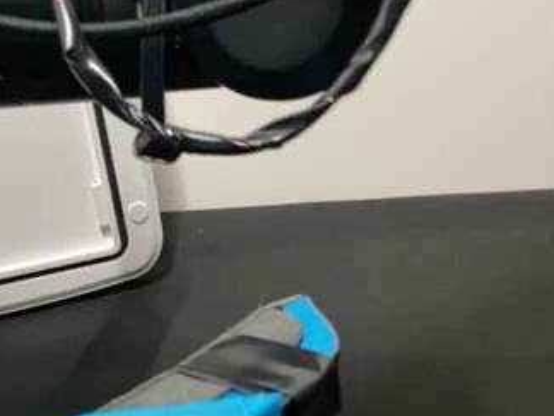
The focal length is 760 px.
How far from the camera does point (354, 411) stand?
1.280 ft

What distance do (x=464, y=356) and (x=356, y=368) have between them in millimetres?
58

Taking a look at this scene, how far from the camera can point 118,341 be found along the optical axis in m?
0.478

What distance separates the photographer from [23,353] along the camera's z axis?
0.475m

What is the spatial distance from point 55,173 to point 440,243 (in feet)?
0.915

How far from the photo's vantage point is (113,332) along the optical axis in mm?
491

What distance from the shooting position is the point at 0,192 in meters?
0.508

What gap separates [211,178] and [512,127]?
0.800ft

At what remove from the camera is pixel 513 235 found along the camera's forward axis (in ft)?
1.872

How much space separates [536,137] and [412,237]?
0.445 feet

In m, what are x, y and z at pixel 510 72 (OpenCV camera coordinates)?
(0.175, -0.102, 0.618)

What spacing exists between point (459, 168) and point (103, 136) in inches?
11.68

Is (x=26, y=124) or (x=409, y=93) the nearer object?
(x=26, y=124)

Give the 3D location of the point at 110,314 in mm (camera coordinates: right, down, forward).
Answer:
(-115, 73, 514)

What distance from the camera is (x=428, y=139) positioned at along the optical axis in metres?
0.641

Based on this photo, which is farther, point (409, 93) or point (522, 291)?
point (409, 93)

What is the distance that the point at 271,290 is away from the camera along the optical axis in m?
0.525

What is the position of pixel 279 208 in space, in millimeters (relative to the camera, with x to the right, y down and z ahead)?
(2, 0, 670)

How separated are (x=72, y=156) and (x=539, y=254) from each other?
1.054 ft

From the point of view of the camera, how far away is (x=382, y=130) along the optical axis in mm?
641
